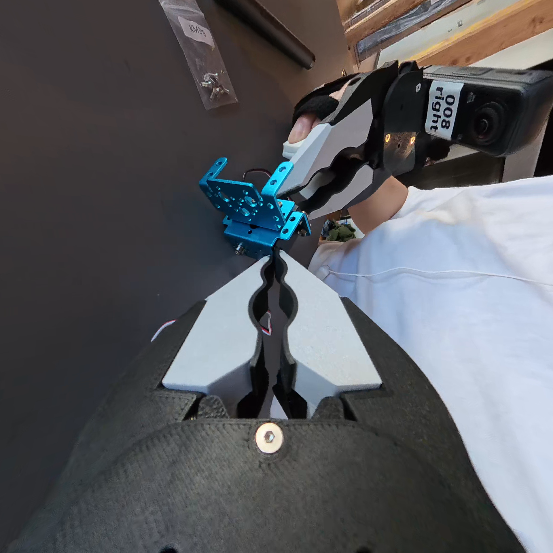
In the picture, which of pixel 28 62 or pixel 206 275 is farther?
pixel 206 275

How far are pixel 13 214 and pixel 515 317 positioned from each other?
0.960 ft

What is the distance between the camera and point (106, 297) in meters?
0.112

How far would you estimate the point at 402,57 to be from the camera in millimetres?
3844

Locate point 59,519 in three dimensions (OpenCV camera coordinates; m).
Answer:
(-0.040, 0.045, 0.043)

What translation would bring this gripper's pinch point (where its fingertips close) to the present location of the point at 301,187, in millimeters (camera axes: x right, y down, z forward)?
(18, -50, 15)

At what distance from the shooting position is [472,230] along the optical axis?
22.7 cm

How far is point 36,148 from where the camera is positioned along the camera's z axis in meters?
0.094

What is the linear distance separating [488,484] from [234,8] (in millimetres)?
369

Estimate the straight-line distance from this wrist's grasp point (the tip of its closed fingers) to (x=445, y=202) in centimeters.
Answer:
26.8

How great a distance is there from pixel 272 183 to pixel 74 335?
12.1cm

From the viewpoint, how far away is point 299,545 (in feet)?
0.123

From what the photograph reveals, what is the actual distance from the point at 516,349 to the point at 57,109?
293 millimetres

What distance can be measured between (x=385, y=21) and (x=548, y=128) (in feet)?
8.147

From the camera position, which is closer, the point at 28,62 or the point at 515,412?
the point at 28,62

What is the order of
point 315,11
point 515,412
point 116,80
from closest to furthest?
point 116,80 < point 515,412 < point 315,11

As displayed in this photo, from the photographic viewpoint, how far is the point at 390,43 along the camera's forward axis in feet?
12.801

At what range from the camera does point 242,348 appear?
75 mm

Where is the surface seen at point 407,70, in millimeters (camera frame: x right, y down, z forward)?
(99, -156, 176)

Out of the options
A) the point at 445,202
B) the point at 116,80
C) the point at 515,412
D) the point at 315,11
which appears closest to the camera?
the point at 116,80

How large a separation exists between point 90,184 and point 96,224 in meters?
0.018

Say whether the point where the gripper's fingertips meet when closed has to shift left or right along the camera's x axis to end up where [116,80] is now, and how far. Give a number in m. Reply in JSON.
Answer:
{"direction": "left", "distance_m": 0.081}

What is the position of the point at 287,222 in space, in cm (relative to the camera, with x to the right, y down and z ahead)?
(0.7, -3.5, 14.9)

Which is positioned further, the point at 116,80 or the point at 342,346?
the point at 116,80

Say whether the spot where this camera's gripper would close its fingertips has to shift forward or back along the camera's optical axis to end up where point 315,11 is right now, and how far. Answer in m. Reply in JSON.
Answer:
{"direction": "forward", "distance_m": 0.171}

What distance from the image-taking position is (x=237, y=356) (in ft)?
0.238

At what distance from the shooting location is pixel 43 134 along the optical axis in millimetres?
95
